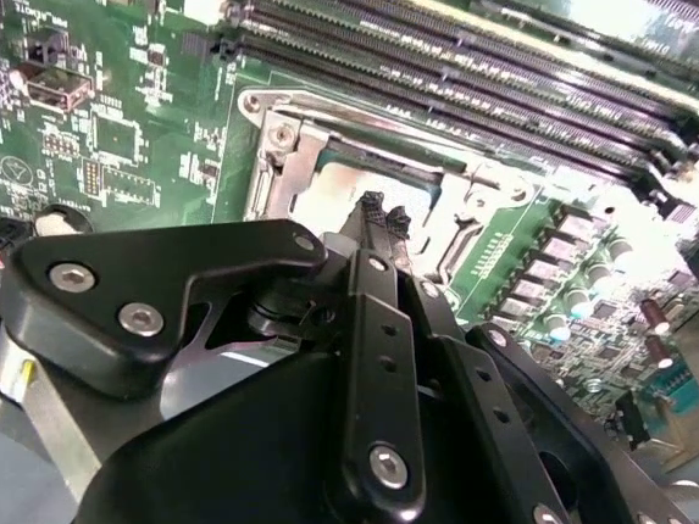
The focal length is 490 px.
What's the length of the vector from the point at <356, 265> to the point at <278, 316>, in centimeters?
2.2 centimeters
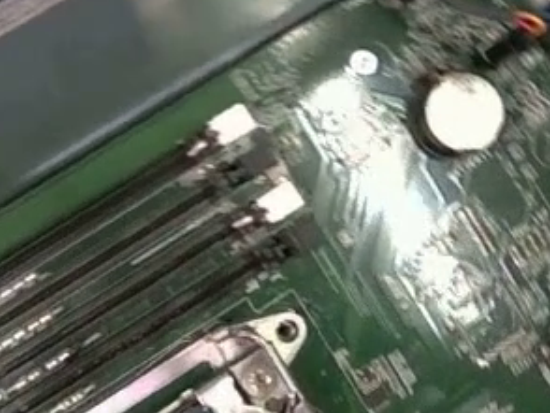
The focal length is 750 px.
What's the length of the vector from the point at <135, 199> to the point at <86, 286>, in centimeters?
2.4 centimeters
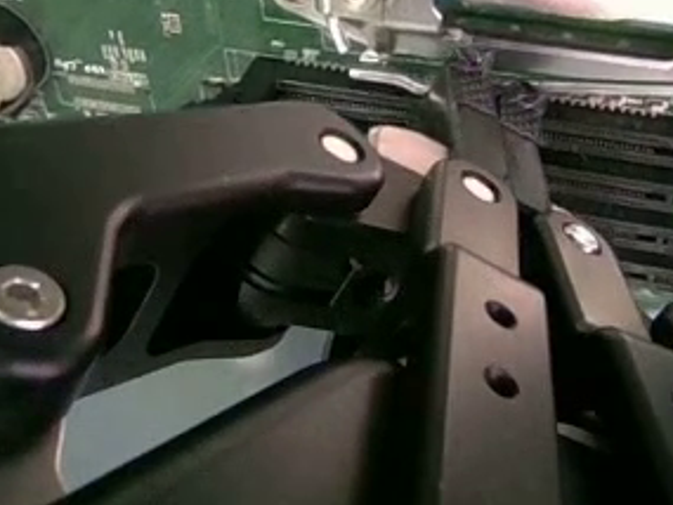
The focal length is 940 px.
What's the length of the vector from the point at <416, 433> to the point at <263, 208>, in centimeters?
3.5 centimeters
